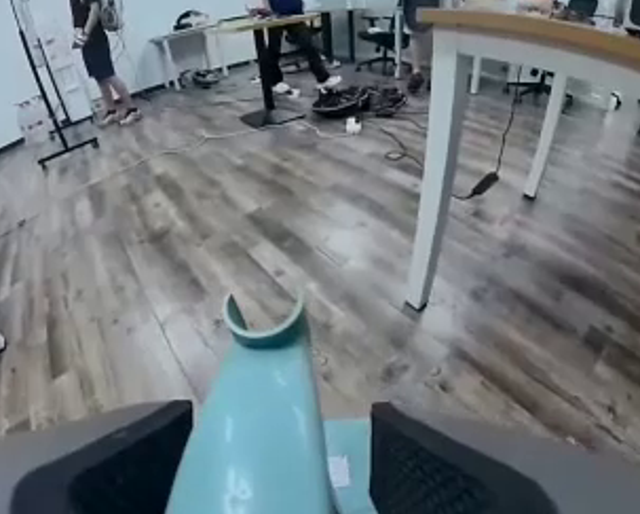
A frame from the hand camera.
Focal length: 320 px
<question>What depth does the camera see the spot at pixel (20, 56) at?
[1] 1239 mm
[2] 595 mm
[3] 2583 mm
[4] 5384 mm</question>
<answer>3</answer>
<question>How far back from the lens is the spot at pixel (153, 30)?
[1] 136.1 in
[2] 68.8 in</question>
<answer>1</answer>
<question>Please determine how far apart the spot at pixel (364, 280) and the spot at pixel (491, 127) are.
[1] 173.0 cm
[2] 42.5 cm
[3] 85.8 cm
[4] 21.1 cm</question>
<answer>1</answer>
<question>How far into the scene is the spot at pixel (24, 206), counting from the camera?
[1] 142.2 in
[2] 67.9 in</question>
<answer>2</answer>
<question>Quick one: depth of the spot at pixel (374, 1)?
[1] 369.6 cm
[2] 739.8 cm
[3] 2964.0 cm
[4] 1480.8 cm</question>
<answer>1</answer>
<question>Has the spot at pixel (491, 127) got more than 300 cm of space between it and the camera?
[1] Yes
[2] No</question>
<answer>2</answer>
